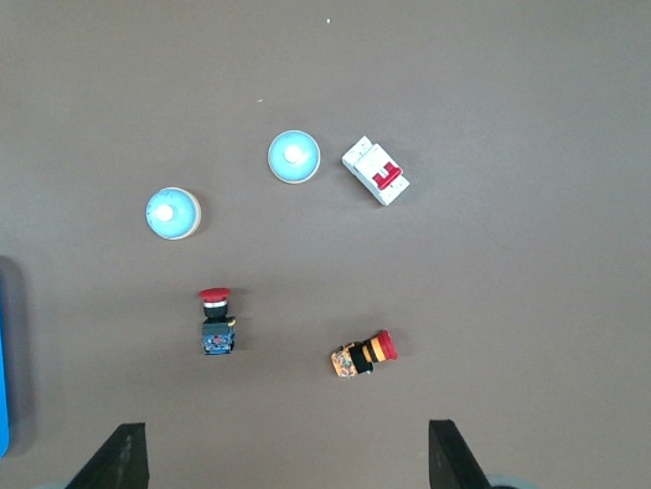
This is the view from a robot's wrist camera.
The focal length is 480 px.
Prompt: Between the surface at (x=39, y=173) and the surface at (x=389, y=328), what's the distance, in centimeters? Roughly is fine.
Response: 48 cm

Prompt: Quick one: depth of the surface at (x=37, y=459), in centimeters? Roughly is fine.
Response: 61 cm

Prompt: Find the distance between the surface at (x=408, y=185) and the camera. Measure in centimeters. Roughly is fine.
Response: 60 cm

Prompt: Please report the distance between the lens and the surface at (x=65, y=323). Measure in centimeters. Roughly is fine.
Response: 61 cm

